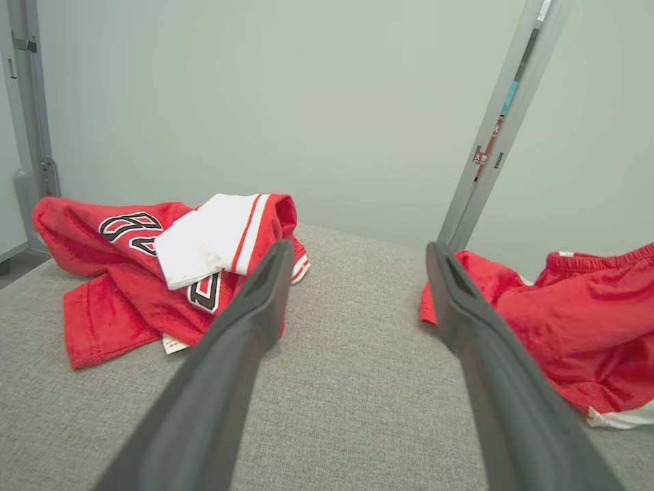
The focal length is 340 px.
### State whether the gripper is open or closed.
The gripper is open, with a wide gap between its two fingers.

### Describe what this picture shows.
Two dark gripper fingers reach over a grey fabric-like surface with crumpled red and white clothing on the left and right, in front of a pale panel wall.

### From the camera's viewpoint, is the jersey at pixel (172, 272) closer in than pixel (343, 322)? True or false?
true

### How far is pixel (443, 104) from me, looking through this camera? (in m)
around 0.665 metres

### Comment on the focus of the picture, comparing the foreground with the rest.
The gripper fingers in the foreground are blurry, while the scene behind them is fairly sharp.

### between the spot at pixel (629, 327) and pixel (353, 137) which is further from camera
pixel (353, 137)

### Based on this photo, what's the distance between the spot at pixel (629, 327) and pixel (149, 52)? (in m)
around 0.898 metres

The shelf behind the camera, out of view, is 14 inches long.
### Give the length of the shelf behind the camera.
14 inches

